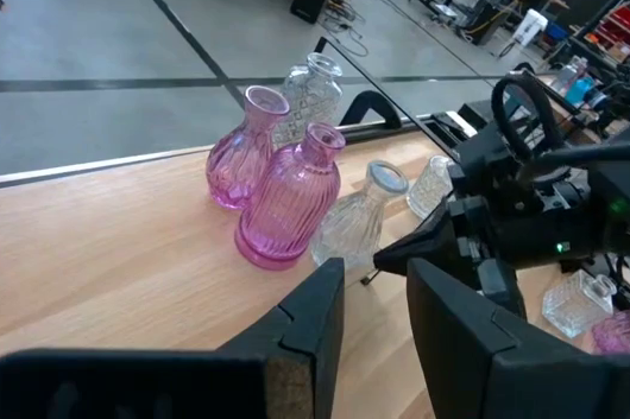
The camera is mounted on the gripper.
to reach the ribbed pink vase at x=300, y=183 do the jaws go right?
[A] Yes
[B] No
[B]
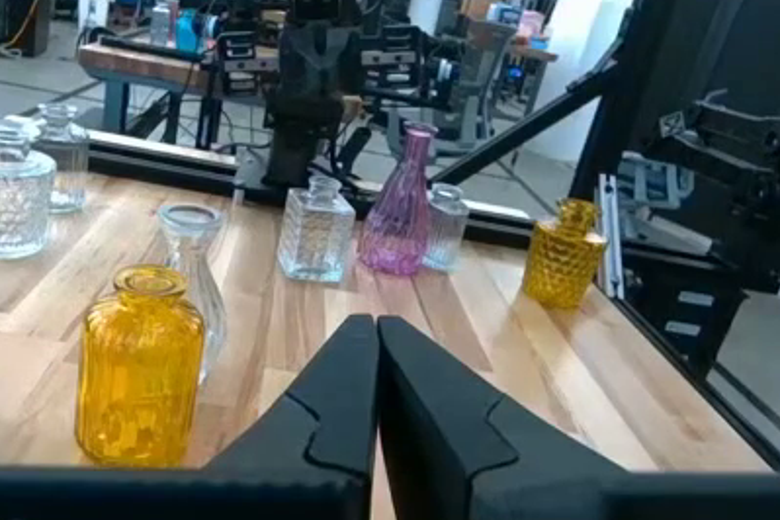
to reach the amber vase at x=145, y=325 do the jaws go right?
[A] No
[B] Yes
[A]
